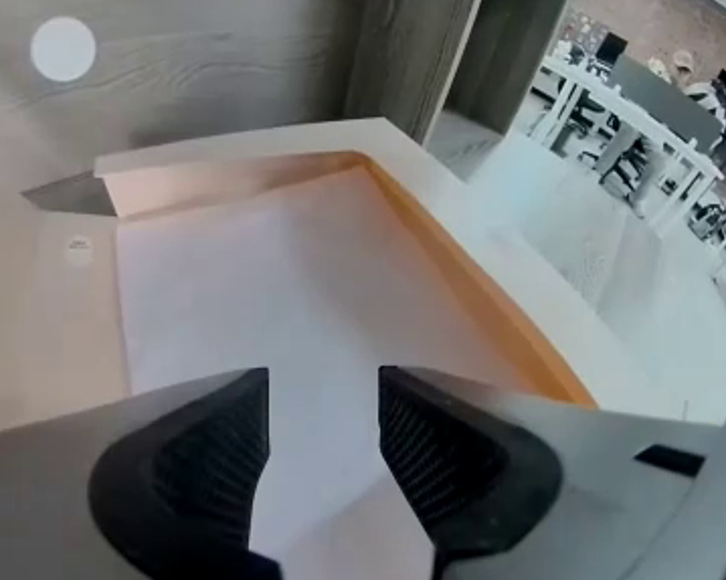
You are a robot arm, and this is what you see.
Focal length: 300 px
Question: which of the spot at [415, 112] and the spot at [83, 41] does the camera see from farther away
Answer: spot at [415, 112]

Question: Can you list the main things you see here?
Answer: A black-tipped gripper, an open shallow box or drawer, grey wood-grain panels, and white-framed desks with equipment in the background.

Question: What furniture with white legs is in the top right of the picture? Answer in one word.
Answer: Desk

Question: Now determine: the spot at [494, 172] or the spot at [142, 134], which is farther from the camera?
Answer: spot at [494, 172]

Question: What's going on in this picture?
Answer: A gripper with two black ribbed fingers is held over an empty-looking, shallow white compartment with an orange-tinted inner side, with an office-like workspace in the background.

